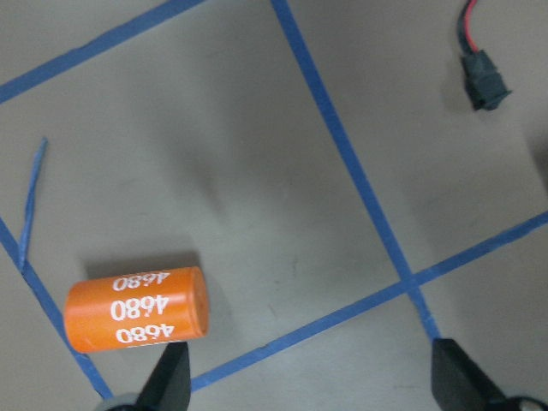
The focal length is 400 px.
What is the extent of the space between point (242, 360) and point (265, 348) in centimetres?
1.9

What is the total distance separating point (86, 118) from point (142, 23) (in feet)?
0.237

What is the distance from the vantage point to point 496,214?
288 millimetres

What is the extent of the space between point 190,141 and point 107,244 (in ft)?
0.306

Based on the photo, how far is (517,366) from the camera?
1.011ft

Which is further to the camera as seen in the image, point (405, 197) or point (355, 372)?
point (355, 372)

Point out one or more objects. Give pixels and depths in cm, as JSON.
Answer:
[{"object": "brown paper-covered bench", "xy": [258, 129], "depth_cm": 27.0}]

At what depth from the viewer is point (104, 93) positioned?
0.262m

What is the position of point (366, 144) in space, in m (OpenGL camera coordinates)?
(0.063, 0.044, -0.275)

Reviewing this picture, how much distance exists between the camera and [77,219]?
27.4 centimetres

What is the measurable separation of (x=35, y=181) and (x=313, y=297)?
20.9 centimetres

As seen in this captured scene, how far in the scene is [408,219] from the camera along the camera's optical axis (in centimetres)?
28.5

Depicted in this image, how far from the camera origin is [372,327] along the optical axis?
297 millimetres

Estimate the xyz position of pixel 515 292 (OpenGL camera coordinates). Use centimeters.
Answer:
(17.9, -6.4, -29.8)

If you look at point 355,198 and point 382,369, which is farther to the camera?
point 382,369

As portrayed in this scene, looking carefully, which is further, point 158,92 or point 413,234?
point 413,234

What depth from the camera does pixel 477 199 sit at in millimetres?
285

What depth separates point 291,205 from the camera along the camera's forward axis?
28.0 centimetres
